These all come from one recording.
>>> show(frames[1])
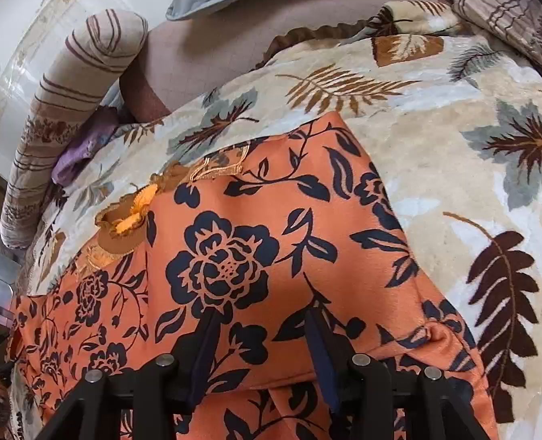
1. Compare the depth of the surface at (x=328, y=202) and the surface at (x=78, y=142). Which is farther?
The surface at (x=78, y=142) lies farther out.
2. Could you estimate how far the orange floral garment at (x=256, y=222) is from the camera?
About 175 mm from the camera.
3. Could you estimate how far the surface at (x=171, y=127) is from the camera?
The surface at (x=171, y=127) sits about 382 mm away.
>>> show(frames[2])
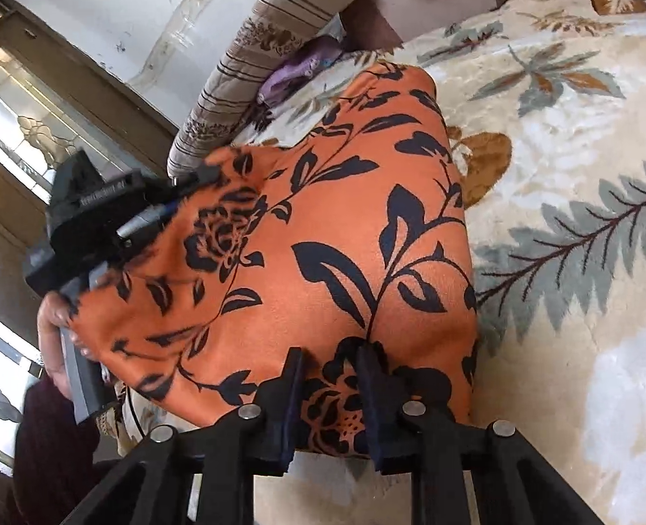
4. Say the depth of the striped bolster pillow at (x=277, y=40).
437 mm or so.
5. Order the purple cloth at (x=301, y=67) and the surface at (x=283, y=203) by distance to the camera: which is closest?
The surface at (x=283, y=203) is nearer.
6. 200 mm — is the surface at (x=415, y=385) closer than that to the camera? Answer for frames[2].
yes
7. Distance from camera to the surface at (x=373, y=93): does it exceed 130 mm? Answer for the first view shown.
yes
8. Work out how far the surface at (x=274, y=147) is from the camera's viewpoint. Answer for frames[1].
Approximately 212 mm.
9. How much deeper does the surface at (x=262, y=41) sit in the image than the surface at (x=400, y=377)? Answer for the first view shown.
Something like 286 mm.
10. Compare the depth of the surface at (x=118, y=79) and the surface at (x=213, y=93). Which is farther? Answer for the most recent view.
The surface at (x=118, y=79) is the farther one.
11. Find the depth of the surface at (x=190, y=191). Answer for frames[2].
The depth is 200 mm.
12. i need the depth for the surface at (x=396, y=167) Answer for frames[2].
Somewhere near 136 mm.
